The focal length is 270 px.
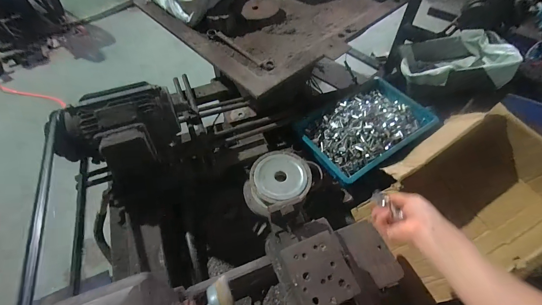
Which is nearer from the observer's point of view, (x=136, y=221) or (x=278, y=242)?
(x=278, y=242)

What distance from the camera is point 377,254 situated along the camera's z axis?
0.55m

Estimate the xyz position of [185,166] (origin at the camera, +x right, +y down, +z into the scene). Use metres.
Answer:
(-0.246, 0.039, 0.788)

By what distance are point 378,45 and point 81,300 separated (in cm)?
261.0

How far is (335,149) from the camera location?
78.6 cm

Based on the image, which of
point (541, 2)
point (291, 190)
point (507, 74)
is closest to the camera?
point (291, 190)

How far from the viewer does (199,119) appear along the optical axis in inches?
33.12

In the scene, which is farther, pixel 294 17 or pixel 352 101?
pixel 294 17

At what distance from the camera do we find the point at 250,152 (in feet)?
2.60

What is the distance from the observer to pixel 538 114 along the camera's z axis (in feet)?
3.00

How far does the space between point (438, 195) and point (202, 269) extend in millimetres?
735

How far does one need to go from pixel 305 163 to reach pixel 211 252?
352 millimetres

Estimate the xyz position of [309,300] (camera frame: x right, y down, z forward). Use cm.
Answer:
(6.0, 23.2, 42.9)

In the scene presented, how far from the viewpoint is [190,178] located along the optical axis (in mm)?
787

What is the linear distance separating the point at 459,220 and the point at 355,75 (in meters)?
0.97

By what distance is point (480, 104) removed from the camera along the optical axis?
1005mm

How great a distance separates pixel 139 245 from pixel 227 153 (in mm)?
345

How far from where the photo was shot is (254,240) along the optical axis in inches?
31.89

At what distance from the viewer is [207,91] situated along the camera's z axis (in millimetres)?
962

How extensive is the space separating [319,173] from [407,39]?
1.12 meters

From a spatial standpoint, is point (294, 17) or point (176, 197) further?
point (294, 17)

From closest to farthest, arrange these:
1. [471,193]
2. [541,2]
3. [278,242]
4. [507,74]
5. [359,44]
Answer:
[278,242], [471,193], [507,74], [541,2], [359,44]

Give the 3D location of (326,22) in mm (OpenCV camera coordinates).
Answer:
(208, -486, 1020)
